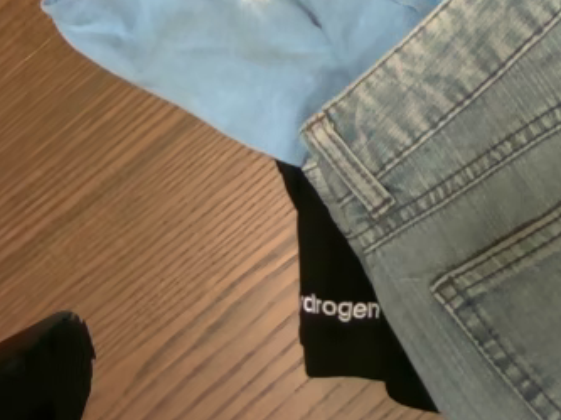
Which way is the black garment at x=351, y=343 from the fingertips, left or right, and how far? Roughly is fine.
Right: 3 millimeters
Along the approach direction, how far is the black garment at x=351, y=343 past the fingertips? Roughly is fine.
125 millimeters
